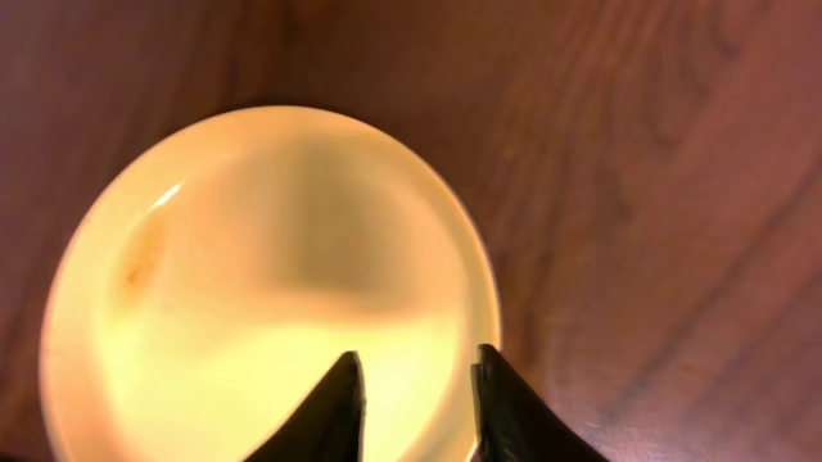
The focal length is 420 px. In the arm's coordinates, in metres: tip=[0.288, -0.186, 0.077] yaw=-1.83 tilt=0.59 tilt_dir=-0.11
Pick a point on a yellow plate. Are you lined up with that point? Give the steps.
Yellow plate: at (275, 248)
Spot straight below the gripper: (428, 341)
Error right in the picture ≈ -0.071 m
Error up in the picture ≈ 0.040 m
Picture right, in the arm's axes = (cos(yaw), sin(yaw)) = (cos(-1.83), sin(-1.83)) = (-0.256, -0.967)
Picture up, in the arm's axes = (-sin(yaw), cos(yaw)) = (0.967, -0.256)
Move = error right × picture right + error up × picture up = -0.071 × (-0.256, -0.967) + 0.040 × (0.967, -0.256) = (0.057, 0.058) m
Goal = tip + move = (0.288, -0.186) + (0.057, 0.058) = (0.345, -0.128) m
Distance to move = √(0.057² + 0.058²) = 0.081 m
Lined up (within 0.02 m)? 0.081 ≥ 0.02, so no
